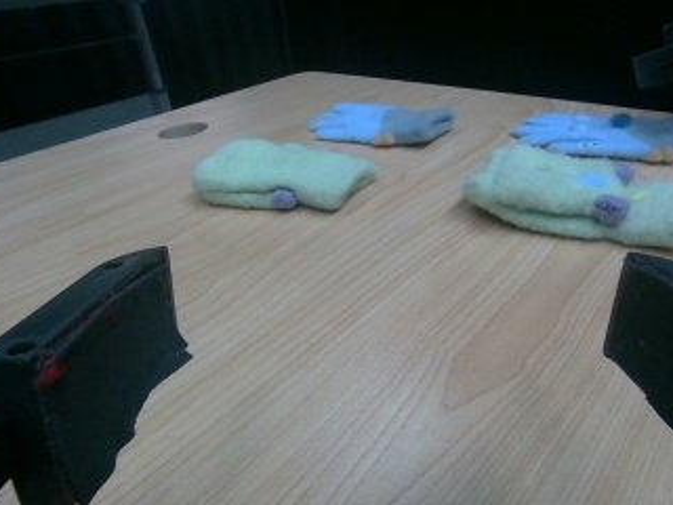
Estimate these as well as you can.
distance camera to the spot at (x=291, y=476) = 14 cm
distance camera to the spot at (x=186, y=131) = 47 cm
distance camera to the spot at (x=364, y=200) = 29 cm
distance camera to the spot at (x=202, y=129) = 47 cm
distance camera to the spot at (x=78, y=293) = 7 cm
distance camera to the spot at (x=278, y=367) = 18 cm
